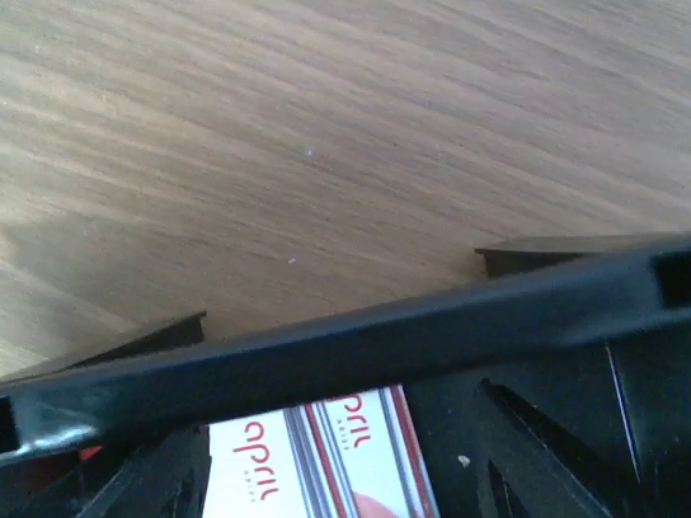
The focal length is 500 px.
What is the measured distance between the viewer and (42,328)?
141 millimetres

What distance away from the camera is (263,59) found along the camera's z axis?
0.455ft

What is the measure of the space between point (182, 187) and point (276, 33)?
0.05 meters

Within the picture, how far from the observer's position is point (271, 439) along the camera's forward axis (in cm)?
13.8

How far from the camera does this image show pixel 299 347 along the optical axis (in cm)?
6.2

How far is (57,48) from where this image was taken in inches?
5.48

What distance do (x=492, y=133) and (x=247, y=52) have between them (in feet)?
0.24

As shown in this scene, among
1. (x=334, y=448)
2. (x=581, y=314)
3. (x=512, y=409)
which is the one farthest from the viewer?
(x=334, y=448)

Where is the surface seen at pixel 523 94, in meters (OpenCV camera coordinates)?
(0.050, -0.046, 0.138)

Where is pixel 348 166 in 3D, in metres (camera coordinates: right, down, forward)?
(0.001, -0.026, 0.139)

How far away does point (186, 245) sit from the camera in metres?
0.14

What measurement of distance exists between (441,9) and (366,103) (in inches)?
1.34

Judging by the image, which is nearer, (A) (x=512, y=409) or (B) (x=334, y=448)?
(A) (x=512, y=409)

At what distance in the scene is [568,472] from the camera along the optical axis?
0.208 feet

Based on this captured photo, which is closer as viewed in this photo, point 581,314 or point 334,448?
point 581,314

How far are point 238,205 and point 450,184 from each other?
0.196 ft

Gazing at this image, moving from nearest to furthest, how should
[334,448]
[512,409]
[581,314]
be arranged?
1. [581,314]
2. [512,409]
3. [334,448]

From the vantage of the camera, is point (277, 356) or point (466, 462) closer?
point (277, 356)

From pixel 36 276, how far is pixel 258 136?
7.6cm

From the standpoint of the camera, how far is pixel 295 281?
0.14 meters

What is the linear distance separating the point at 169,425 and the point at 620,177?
13.2 centimetres

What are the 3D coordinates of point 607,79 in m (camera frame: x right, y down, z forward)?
(0.073, -0.050, 0.137)

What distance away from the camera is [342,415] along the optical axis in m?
0.14
